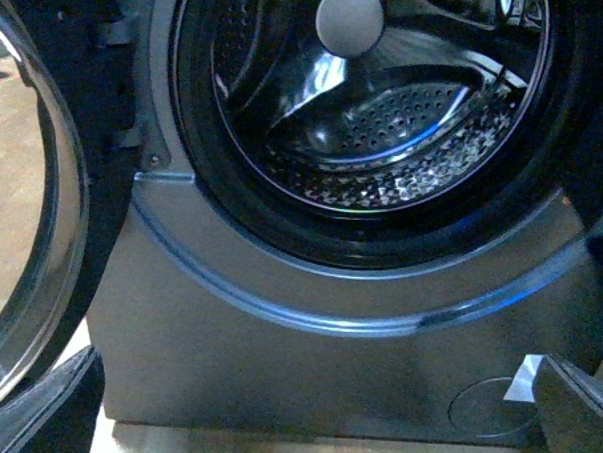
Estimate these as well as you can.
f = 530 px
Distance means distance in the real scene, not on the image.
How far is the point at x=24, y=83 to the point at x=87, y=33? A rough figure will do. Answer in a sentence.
The segment joining the point at x=24, y=83 and the point at x=87, y=33 has a length of 10 cm.
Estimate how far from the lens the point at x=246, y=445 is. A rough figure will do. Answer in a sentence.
The point at x=246, y=445 sits 71 cm from the camera.
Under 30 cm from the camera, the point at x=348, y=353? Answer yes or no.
No
